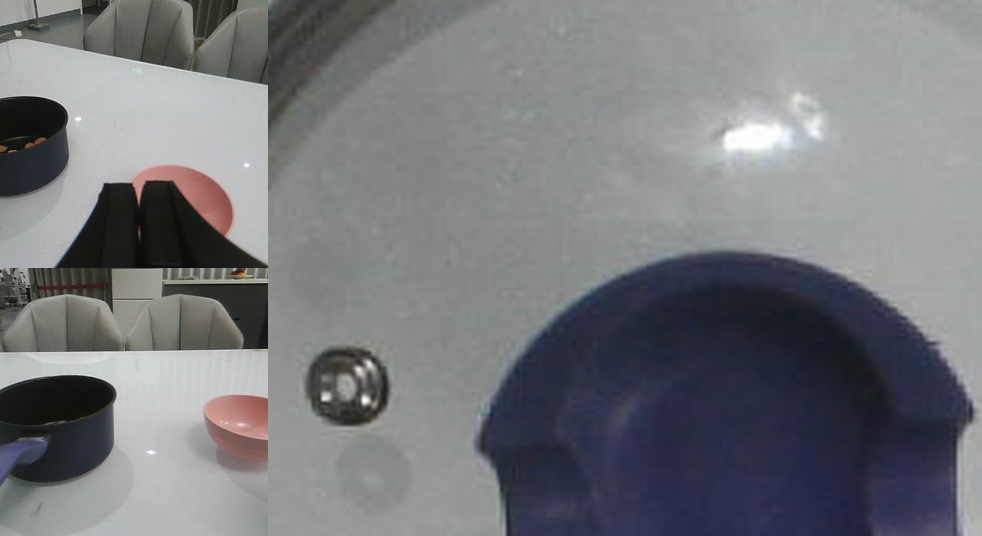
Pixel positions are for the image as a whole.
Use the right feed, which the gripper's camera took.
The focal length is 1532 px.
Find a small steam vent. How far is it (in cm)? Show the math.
Location: (341, 384)
Edge pixels: (304, 386), (388, 386)
Size in pixels = 388 - 304 = 84 px
Real size: about 1.1 cm
Depth = focal length * real size / size in pixels = 1532 * 1.1 / 84 = 20.1 cm
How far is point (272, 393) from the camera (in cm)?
22.4
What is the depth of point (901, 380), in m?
0.177
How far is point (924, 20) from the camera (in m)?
0.228
